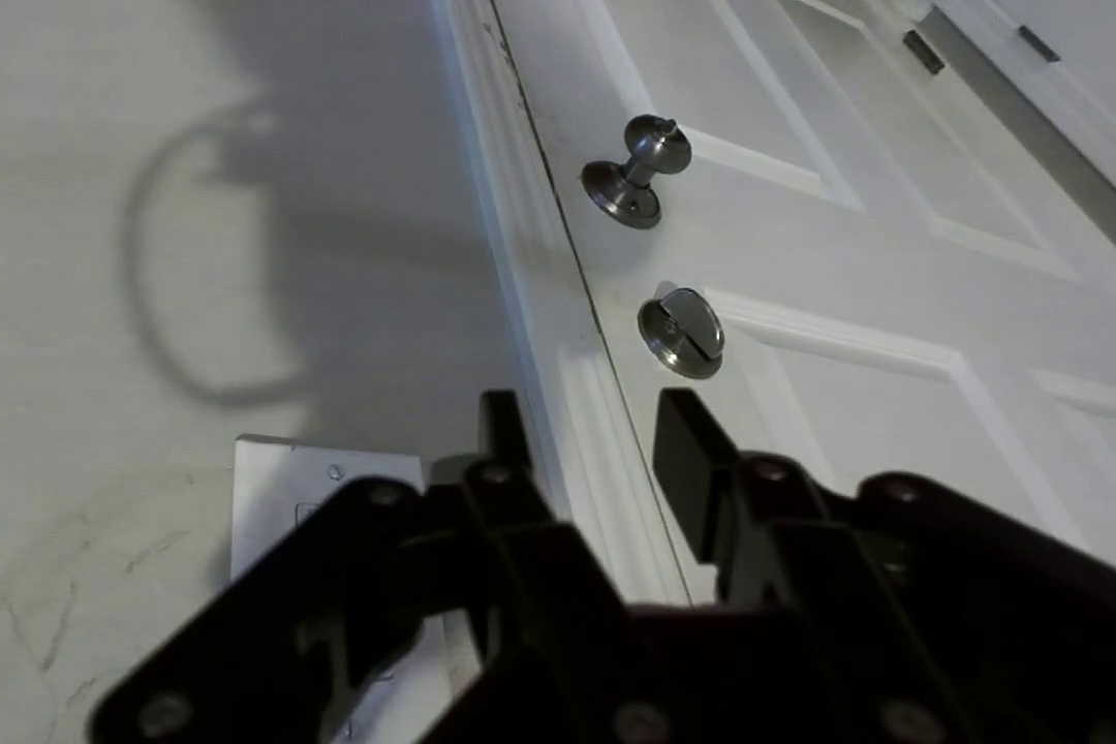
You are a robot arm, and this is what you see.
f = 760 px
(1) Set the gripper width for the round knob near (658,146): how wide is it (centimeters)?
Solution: 4.8 centimeters
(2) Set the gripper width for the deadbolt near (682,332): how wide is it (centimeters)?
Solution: 4.6 centimeters
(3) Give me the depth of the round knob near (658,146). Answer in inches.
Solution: 20.6 inches
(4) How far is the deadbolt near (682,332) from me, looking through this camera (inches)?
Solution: 18.9 inches
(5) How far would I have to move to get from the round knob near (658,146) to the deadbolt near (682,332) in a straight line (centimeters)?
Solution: 13.8 centimeters
